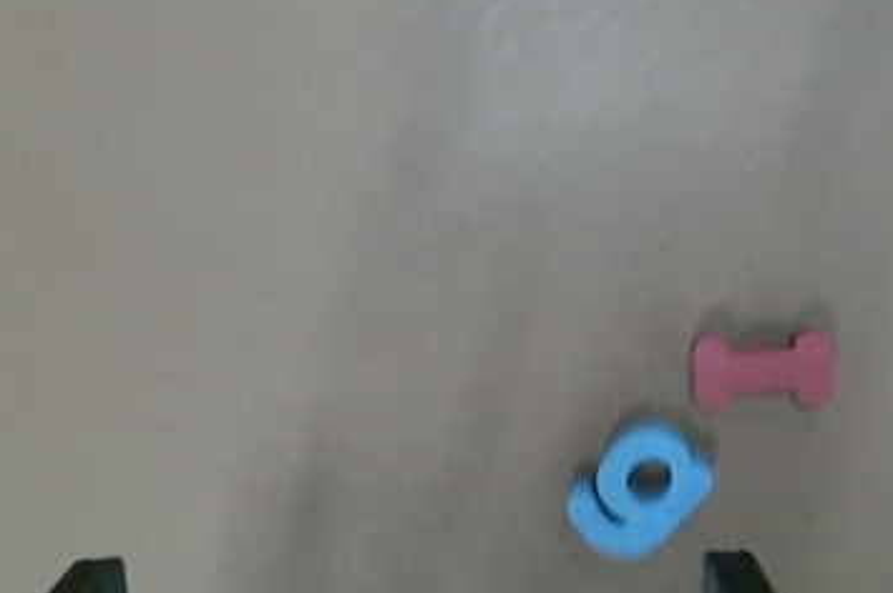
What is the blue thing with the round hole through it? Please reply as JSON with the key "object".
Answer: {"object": "letter g"}
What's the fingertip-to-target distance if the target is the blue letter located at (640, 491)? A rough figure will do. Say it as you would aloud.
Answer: nine centimetres
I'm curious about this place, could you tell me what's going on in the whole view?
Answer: The view looks down on a mostly empty greyish-beige surface. Towards the lower right are a blue piece shaped like a letter g and a pink piece with flared ends, like a capital I. Two dark tips, probably the gripper's fingers, poke in at the bottom edge.
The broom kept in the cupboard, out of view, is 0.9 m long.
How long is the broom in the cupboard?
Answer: The broom in the cupboard is 0.9 m long.
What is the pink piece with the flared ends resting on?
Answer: The pink piece is resting on a plain greyish-beige surface.
